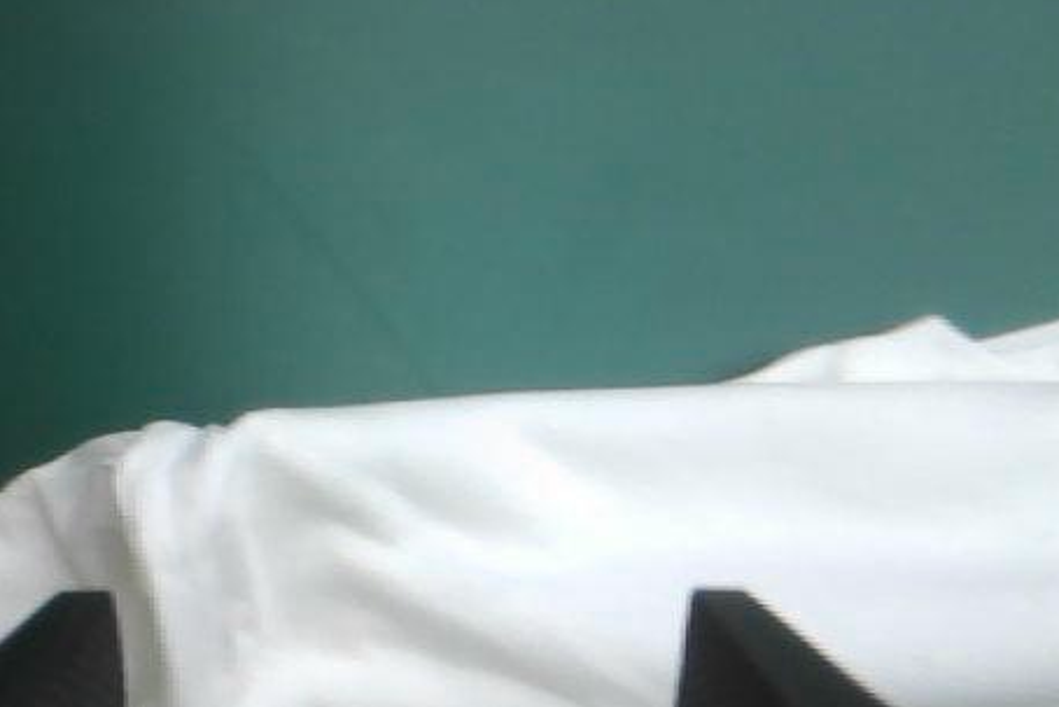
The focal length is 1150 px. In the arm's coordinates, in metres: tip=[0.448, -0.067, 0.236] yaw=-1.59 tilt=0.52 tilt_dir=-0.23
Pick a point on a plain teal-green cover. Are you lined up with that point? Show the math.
Plain teal-green cover: at (47, 157)
Going straight down, the gripper lands at: (330, 595)
Offset right in the picture: about -0.066 m
Offset up in the picture: about 0.107 m
Picture right, in the arm's axes = (cos(yaw), sin(yaw)) = (cos(-1.59), sin(-1.59)) = (-0.019, -1.000)
Picture up, in the arm's axes = (-sin(yaw), cos(yaw)) = (1.000, -0.019)
Move = offset right * picture right + offset up * picture up = -0.066 * (-0.019, -1.000) + 0.107 * (1.000, -0.019) = (0.108, 0.064) m
New position = tip + move = (0.448, -0.067) + (0.108, 0.064) = (0.556, -0.003) m
Length of the move = sqrt(0.108^2 + 0.064^2) = 0.126 m
Lined up (within 0.02 m)? 0.126 >= 0.02, so no
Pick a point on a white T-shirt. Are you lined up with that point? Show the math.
White T-shirt: at (400, 612)
Going straight down, the gripper lands at: (330, 595)
Offset right in the picture: about 0.016 m
Offset up in the picture: about -0.005 m
Picture right, in the arm's axes = (cos(yaw), sin(yaw)) = (cos(-1.59), sin(-1.59)) = (-0.019, -1.000)
Picture up, in the arm's axes = (-sin(yaw), cos(yaw)) = (1.000, -0.019)
Move = offset right * picture right + offset up * picture up = 0.016 * (-0.019, -1.000) + (-0.005) * (1.000, -0.019) = (-0.005, -0.016) m
New position = tip + move = (0.448, -0.067) + (-0.005, -0.016) = (0.443, -0.083) m
Length of the move = sqrt((-0.005)^2 + (-0.016)^2) = 0.017 m
Lined up (within 0.02 m)? 0.017 < 0.02, so yes
